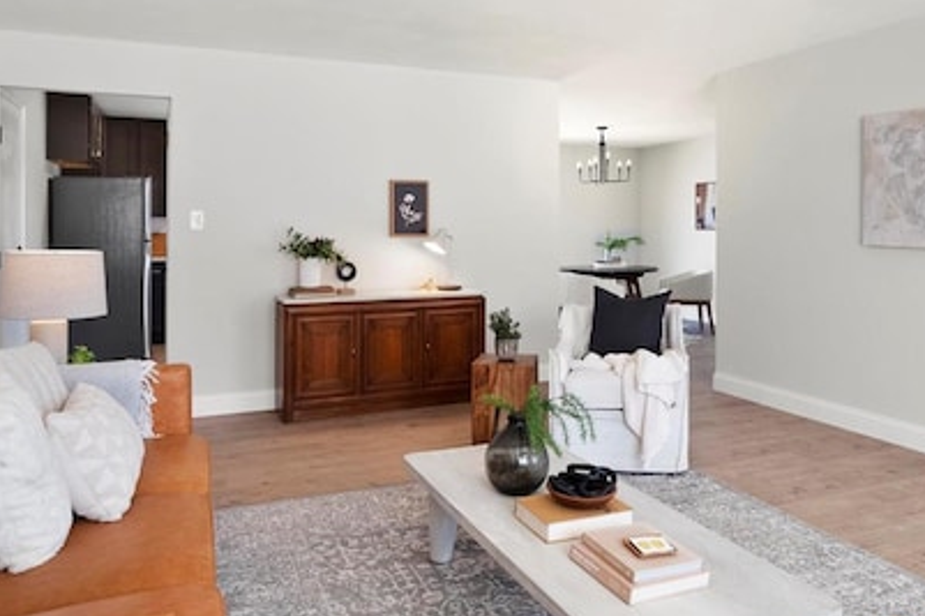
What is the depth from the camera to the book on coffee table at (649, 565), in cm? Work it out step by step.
Opposite edges: (579, 538), (703, 565)
Actual size across the view ≈ 30.2 cm
Size in the image = √((703 − 579)² + (565 − 538)²) = 127 px
Focal length ≈ 780 px
Depth = focal length × actual size ÷ size in the image = 780 × 30.2 ÷ 127 = 185.5 cm
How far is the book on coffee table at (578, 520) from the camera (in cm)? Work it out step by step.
Opposite edges: (514, 512), (632, 522)
Actual size across the view ≈ 33.2 cm
Size in the image = √((632 − 514)² + (522 − 512)²) = 118 px
Depth = focal length × actual size ÷ size in the image = 780 × 33.2 ÷ 118 = 219.5 cm
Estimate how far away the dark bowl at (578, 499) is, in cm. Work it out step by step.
Opposite edges: (548, 495), (617, 500)
Actual size across the view ≈ 19.6 cm
Size in the image = √((617 − 548)² + (500 − 495)²) = 69 px
Depth = focal length × actual size ÷ size in the image = 780 × 19.6 ÷ 69 = 221.6 cm
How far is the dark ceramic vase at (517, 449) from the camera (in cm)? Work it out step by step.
Opposite edges: (517, 412), (517, 498)
Actual size across the view ≈ 26.6 cm
Size in the image = 498 − 412 = 86 px
Depth = focal length × actual size ÷ size in the image = 780 × 26.6 ÷ 86 = 241.3 cm
